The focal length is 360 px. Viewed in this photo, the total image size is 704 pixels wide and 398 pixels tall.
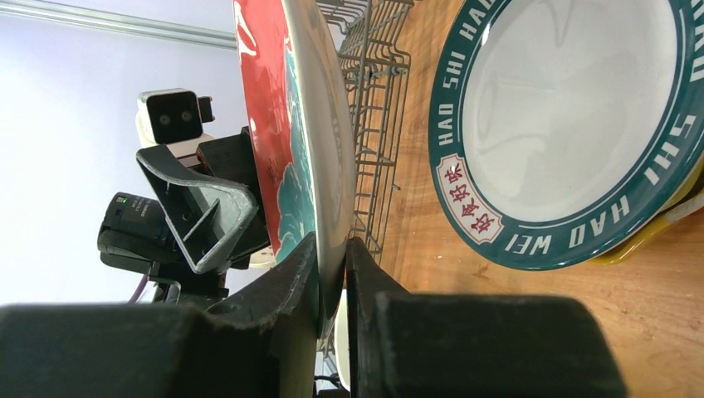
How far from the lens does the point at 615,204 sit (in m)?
0.157

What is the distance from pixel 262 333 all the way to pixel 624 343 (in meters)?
0.215

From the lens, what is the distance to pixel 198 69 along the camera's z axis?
89.5 centimetres

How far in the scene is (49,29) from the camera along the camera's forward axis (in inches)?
32.41

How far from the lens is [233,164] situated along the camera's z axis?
29.6cm

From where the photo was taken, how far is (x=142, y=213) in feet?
1.038

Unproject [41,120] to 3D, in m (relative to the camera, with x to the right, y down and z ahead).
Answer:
(-0.700, -0.174, 0.802)

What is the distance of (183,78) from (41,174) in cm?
38.2

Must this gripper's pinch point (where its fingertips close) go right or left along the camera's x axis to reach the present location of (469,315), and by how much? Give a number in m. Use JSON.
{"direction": "right", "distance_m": 0.017}

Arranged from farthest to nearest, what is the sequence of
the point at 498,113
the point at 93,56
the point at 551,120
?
the point at 93,56 > the point at 498,113 > the point at 551,120

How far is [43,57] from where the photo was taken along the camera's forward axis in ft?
2.673

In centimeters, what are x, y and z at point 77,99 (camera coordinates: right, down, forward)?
(-63.3, -22.7, 82.3)

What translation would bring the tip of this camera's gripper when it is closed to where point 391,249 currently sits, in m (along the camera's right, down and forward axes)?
(0.068, 0.058, 0.366)

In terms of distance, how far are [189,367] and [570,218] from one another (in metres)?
0.198

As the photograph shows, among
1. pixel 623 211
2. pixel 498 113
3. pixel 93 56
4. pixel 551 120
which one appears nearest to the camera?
pixel 623 211

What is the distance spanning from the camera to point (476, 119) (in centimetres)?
26.9

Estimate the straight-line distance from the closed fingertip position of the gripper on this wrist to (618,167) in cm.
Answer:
13.5

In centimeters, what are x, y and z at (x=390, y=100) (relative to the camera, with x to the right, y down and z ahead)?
(6.5, -14.9, 55.1)

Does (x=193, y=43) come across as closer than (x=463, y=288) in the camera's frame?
No

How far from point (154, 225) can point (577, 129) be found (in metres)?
0.330

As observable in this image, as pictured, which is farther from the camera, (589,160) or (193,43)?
(193,43)

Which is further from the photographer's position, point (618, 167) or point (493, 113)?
point (493, 113)

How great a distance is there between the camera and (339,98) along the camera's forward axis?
0.119 meters

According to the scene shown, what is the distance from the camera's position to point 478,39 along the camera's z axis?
0.261 meters

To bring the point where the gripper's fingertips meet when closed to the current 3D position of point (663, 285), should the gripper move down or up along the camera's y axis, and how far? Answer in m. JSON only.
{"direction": "down", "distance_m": 0.025}

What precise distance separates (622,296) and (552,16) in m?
0.162

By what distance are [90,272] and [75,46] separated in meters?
0.531
